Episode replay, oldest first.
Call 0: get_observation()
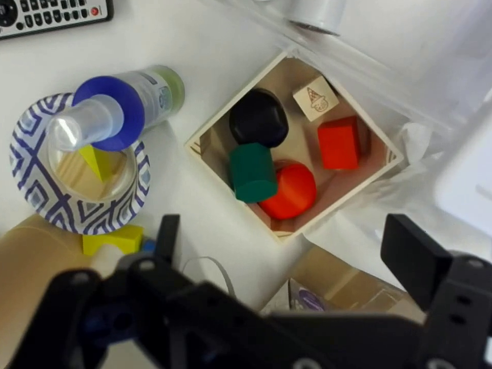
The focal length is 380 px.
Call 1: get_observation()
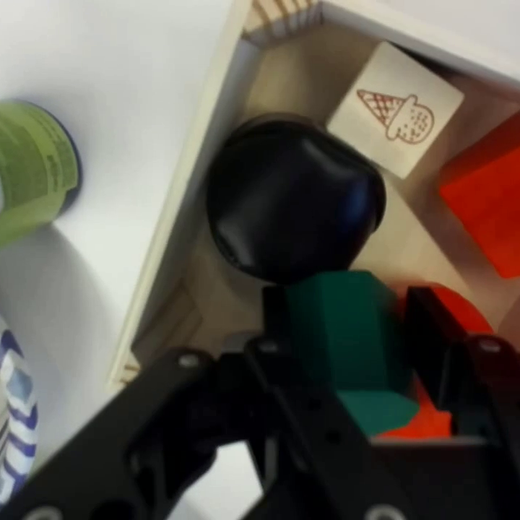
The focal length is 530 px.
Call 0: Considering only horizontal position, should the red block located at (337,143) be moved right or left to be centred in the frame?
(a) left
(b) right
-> a
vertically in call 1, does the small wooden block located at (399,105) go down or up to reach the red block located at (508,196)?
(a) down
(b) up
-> a
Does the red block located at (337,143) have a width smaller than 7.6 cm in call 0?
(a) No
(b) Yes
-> b
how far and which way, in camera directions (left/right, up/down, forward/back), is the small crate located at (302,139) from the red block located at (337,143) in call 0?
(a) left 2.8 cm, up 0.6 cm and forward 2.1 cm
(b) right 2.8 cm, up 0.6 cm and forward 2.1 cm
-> a
